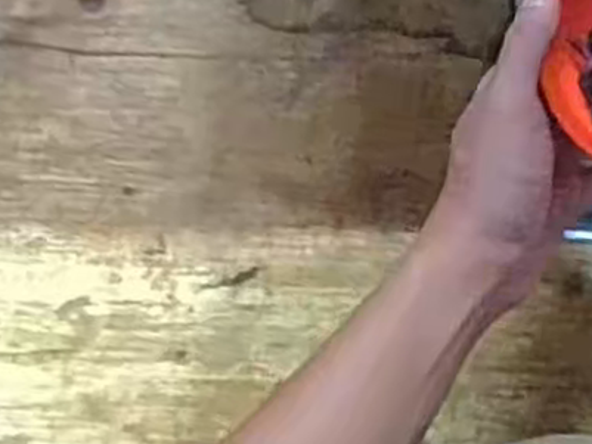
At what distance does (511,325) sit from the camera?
0.65m

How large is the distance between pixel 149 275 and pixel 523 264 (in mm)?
292

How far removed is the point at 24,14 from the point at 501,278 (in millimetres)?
395

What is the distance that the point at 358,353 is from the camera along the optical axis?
44.1cm

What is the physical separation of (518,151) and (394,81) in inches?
9.20

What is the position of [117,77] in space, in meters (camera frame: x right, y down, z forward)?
(-0.113, -0.092, 0.710)

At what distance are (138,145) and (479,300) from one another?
1.027 feet

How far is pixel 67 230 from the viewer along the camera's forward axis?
70.9 centimetres

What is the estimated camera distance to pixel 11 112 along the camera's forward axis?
0.72m

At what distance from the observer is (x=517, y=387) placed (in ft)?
2.14

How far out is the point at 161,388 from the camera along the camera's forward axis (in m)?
0.69

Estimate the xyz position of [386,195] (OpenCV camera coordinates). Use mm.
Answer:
(57, -17, 683)

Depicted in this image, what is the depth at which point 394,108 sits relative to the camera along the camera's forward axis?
2.244 ft

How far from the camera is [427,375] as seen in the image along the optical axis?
45.2cm

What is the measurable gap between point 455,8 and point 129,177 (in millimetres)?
232

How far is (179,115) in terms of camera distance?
70.3 centimetres

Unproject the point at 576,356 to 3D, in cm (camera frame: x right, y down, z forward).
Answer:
(17.1, 8.2, 65.3)
